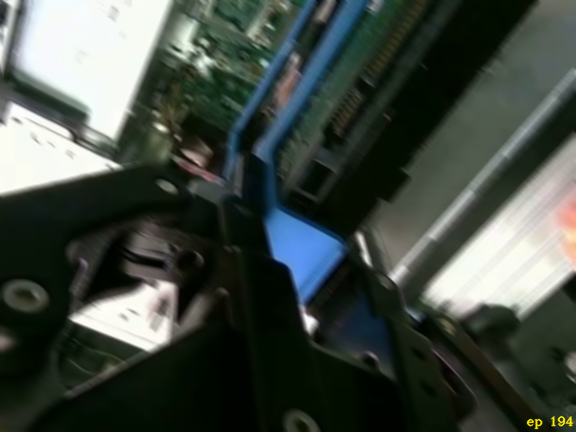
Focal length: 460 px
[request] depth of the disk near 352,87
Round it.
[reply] It's roughly 5in from the lens.
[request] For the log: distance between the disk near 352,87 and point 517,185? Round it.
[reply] Roughly 10in.
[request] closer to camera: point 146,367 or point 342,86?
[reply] That's point 146,367.
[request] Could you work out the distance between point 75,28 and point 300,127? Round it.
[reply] The distance is about 8in.
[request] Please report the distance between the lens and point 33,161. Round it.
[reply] Its depth is about 13in.
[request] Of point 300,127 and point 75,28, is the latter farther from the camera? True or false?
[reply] True.
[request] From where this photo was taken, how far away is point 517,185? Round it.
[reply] About 13in.
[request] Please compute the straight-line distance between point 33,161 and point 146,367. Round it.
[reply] Somewhere around 12in.
